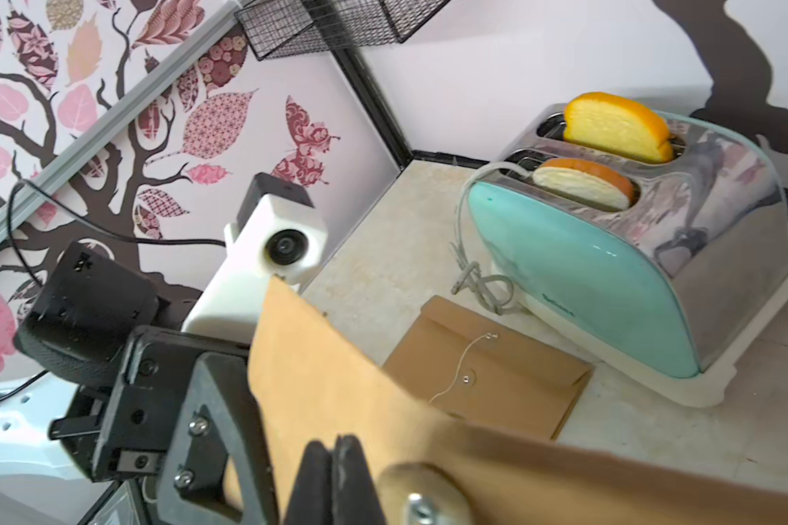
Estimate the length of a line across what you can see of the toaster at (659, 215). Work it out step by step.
Actual size ≈ 25.4 cm
Endpoints: (562, 334), (729, 130)
Size in pixels = √((729 − 562)² + (334 − 130)²) = 264 px
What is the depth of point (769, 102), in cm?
49.5
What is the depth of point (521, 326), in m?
0.597
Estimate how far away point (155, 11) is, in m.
0.757
